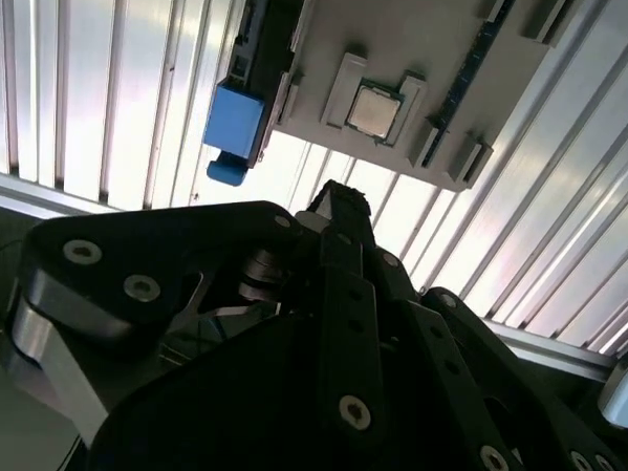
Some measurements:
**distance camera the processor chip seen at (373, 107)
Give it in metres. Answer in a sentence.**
Looking through the camera, the processor chip seen at (373, 107) is about 0.311 m away.

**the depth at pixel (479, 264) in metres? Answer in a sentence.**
Relative to the camera, pixel (479, 264) sits at a depth of 0.403 m.

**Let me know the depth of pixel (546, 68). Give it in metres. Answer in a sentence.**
Seen from the camera, pixel (546, 68) lies at a depth of 0.307 m.

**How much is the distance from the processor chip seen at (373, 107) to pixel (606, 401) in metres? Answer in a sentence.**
The direct distance between the processor chip seen at (373, 107) and pixel (606, 401) works out to 0.418 m.

